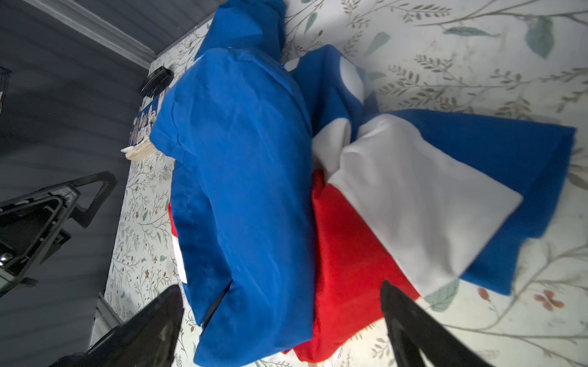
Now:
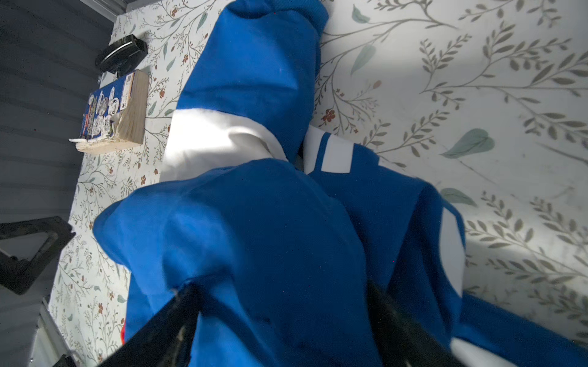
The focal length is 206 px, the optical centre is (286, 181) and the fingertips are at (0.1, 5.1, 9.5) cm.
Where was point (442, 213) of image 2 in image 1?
[340, 58]
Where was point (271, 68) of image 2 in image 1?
[246, 27]
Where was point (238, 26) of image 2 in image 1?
[225, 12]
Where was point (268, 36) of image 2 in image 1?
[242, 12]
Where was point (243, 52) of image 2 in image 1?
[230, 25]
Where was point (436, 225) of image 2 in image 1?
[338, 66]
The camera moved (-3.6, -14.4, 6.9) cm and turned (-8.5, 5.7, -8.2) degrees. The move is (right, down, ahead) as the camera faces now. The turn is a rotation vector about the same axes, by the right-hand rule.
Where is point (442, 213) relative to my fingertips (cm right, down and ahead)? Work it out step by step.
Same point in image 1: (340, 58)
Lens distortion: small, but non-square pixels can throw off triangulation
Depth ≈ 11.0 cm
Right of the camera = (x - centre x) × depth / focal length = (442 - 286) × 11.0 / 206 = 8.3 cm
Down from the camera = (y - centre y) × depth / focal length = (213 - 181) × 11.0 / 206 = 1.7 cm
Offset = (right, down, depth) - fingertips = (8.3, 1.7, 11.0) - (0.1, 5.1, 9.5) = (8.2, -3.4, 1.5) cm
If I closed now, would that point be between the fingertips? no
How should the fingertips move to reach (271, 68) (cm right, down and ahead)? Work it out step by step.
Same point in image 1: (246, 27)
Lens distortion: small, but non-square pixels can throw off triangulation
Depth ≈ 14.8 cm
Right of the camera ≈ -1.1 cm
Down from the camera ≈ -7.5 cm
Offset = (right, down, depth) - fingertips = (-1.1, -7.5, 14.8) - (0.1, 5.1, 9.5) = (-1.2, -12.6, 5.3) cm
If I closed now, would that point be between the fingertips? no
